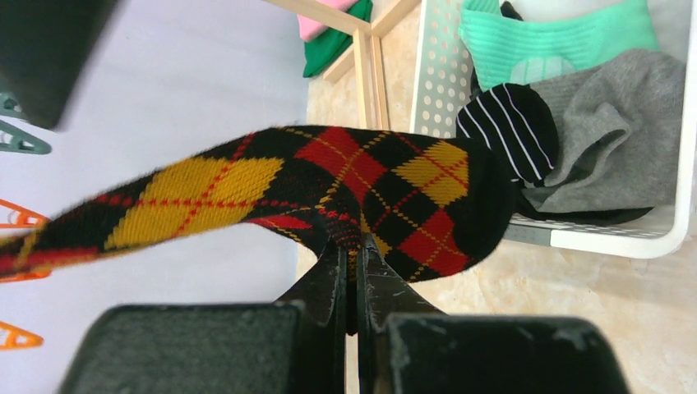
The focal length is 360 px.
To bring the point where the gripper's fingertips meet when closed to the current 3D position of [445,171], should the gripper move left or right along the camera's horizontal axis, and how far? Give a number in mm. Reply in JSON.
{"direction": "right", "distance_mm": 39}

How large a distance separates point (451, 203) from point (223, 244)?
1.998 feet

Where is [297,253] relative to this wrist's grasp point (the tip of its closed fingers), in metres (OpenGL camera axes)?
(-0.122, -0.100, -0.608)

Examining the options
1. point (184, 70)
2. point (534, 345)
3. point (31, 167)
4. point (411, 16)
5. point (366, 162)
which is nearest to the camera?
point (534, 345)

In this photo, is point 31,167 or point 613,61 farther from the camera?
point 31,167

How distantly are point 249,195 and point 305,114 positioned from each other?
0.669m

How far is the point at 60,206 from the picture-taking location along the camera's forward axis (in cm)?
54.8

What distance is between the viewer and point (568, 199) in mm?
259

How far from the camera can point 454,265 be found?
16.4 cm

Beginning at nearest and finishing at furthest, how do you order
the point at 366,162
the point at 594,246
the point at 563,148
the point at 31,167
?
the point at 366,162 → the point at 594,246 → the point at 563,148 → the point at 31,167

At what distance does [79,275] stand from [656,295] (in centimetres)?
73.2

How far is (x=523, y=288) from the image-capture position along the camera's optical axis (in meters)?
0.322

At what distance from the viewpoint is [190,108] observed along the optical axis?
0.645 metres

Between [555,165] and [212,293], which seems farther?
[212,293]

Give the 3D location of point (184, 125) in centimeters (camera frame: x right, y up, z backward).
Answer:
(-30.8, 13.0, -64.2)

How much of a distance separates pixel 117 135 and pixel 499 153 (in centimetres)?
60.2

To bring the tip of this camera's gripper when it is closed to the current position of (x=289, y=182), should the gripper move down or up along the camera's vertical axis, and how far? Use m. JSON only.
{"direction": "up", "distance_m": 0.024}

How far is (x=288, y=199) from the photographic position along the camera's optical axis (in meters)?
0.121

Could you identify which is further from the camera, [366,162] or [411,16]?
[411,16]

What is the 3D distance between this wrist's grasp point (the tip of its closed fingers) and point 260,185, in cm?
5.0

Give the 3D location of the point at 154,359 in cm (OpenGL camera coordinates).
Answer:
(-1.8, -1.4, -3.1)

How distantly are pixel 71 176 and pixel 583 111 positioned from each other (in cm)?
68.0

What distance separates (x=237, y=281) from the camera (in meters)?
0.697

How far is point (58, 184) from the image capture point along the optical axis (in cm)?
54.7

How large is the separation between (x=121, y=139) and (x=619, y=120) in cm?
67.0

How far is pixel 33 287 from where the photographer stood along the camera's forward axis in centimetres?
53.2

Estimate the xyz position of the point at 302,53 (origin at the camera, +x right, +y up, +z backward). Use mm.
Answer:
(-111, 306, -755)
